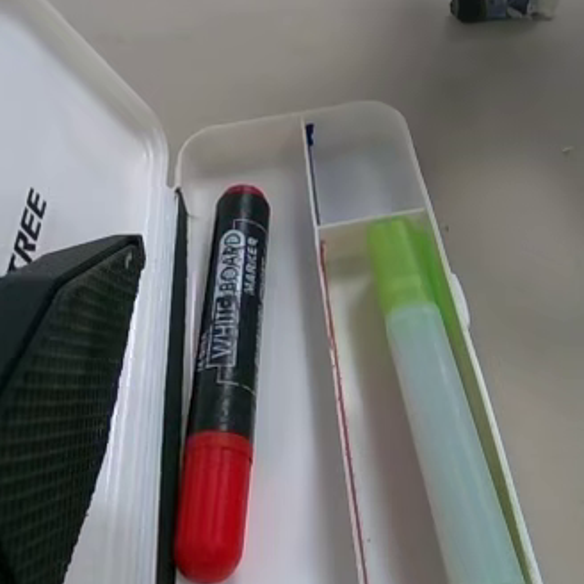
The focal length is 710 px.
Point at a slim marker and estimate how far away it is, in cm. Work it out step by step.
Pixel: (219, 405)
Edge pixels: (195, 381), (255, 387)
Span in pixels = √((255 − 195)² + (387 − 381)²) = 60 px
True span ≈ 1.6 cm
Depth = focal length × true span / span in pixels = 710 × 1.6 / 60 = 18.9 cm
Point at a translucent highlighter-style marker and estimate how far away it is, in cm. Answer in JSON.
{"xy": [442, 426], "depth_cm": 16.8}
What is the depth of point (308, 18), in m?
0.340
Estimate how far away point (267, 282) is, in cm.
22.9
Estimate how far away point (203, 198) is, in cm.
25.7
